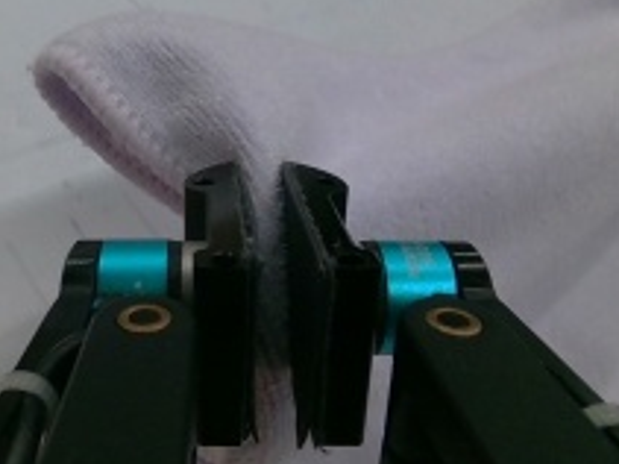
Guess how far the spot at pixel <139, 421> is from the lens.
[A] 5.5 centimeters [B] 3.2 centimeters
[A]
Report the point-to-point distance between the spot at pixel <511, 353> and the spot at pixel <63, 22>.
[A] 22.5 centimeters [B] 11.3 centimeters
[A]
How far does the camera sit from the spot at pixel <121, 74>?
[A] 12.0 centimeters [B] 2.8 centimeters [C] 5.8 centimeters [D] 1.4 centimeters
[A]
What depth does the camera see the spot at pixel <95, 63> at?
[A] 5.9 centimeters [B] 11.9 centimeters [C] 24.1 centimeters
[B]
